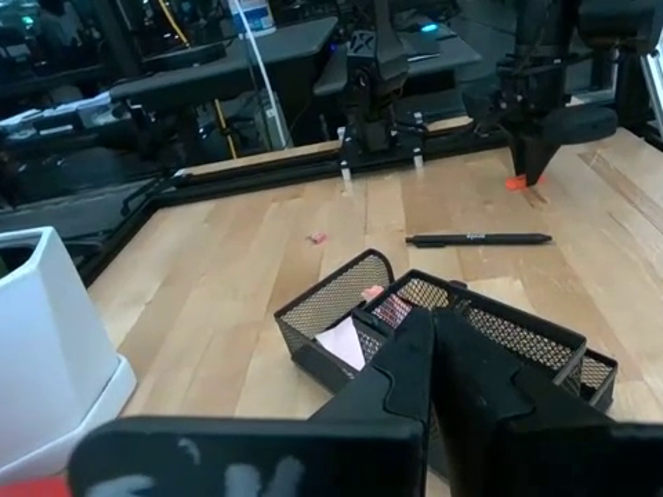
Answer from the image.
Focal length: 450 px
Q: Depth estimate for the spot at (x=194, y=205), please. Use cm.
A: 72.6
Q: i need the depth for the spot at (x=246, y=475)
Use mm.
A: 37
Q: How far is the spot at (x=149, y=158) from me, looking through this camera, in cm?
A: 323.5
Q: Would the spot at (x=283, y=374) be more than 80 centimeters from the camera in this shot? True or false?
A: false
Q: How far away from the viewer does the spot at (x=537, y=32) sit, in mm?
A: 422
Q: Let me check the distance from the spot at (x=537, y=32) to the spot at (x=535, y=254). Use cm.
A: 22.0
